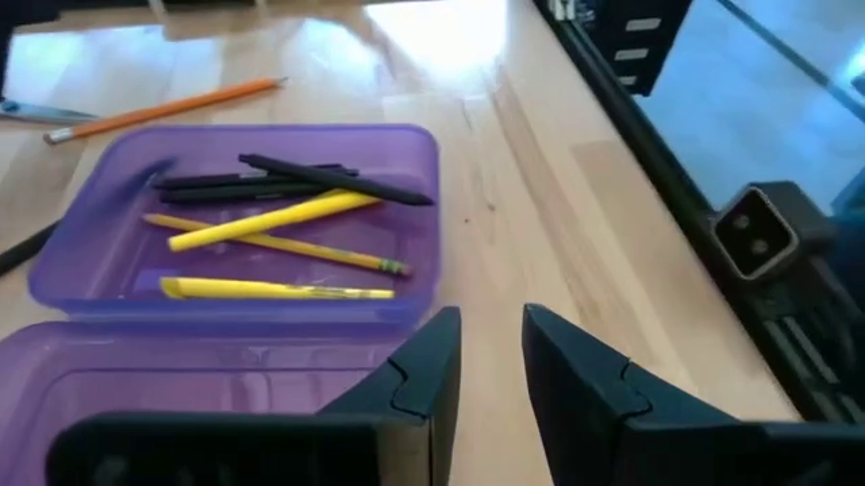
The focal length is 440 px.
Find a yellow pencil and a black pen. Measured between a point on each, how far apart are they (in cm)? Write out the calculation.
Yellow pencil: pixel (322, 207), depth ≈ 29.0 cm
Black pen: pixel (338, 181), depth ≈ 29.3 cm
Difference across the image ≈ 2.0 cm
Depth difference = 29.3 - 29.0 = 0.3 cm
Straight-line distance = √(difference across the image² + depth difference²) = √(2.0² + 0.3²) = 2.0 cm
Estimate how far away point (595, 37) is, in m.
0.60
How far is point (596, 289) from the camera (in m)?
0.27
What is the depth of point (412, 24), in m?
0.46
